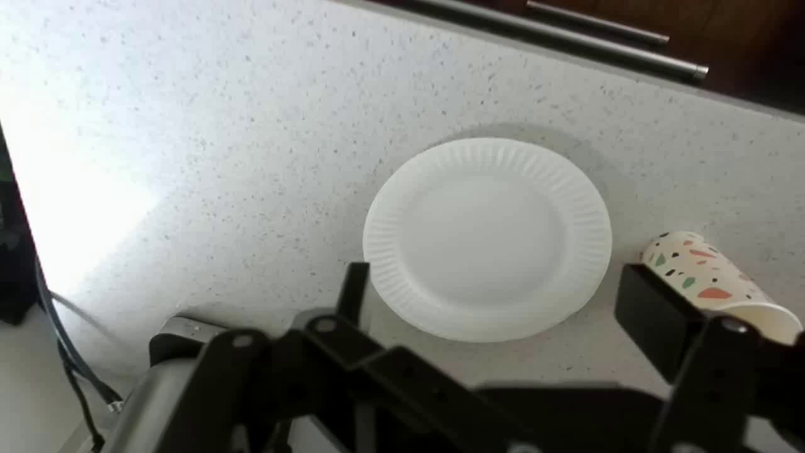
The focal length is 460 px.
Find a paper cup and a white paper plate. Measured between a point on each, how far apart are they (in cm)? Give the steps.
Paper cup: pixel (680, 257), depth: about 36.3 cm
White paper plate: pixel (487, 231), depth: about 40.8 cm
Gap in the image plane: about 14.5 cm
Depth gap = 40.8 - 36.3 = 4.5 cm
Straight-line distance = sqrt(gap in the image plane^2 + depth gap^2) = sqrt(14.5^2 + 4.5^2) = 15.2 cm
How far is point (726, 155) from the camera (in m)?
0.352
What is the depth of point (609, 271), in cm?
42.8
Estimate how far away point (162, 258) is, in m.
0.466
